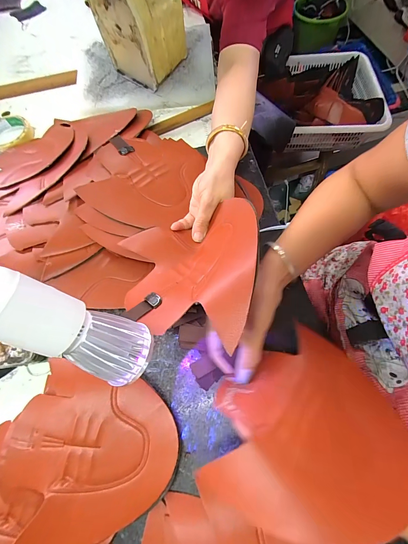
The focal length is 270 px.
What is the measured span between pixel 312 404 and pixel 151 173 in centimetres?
35.1

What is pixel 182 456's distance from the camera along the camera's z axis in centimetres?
32.8

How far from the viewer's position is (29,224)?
40.8 cm

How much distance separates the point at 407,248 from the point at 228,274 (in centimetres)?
17.9

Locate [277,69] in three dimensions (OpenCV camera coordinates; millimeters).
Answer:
(253, -696, 873)

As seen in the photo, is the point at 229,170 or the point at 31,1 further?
the point at 31,1

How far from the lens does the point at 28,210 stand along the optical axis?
0.416 meters

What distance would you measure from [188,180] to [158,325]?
0.759 feet

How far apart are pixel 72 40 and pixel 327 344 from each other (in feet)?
2.866

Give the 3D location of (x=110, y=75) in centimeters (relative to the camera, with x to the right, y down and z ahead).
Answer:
(-19.9, -42.1, 56.0)

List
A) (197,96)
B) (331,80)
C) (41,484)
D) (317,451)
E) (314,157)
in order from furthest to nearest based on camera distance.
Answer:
1. (314,157)
2. (331,80)
3. (197,96)
4. (41,484)
5. (317,451)

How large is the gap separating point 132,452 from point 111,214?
0.950ft

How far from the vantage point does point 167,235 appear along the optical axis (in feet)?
1.149

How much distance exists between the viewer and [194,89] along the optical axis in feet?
1.778

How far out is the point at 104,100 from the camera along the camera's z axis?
55.2cm

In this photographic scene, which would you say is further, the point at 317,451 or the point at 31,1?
the point at 31,1

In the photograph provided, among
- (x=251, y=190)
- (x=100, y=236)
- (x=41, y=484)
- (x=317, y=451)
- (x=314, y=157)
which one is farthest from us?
(x=314, y=157)

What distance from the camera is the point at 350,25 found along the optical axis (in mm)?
1633

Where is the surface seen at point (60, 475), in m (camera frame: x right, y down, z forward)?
(-0.151, 0.213, 0.314)

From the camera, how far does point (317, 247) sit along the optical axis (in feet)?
1.072

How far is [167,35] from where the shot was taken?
1.565 ft

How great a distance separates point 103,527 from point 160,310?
23.2 cm

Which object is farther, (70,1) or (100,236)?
(70,1)
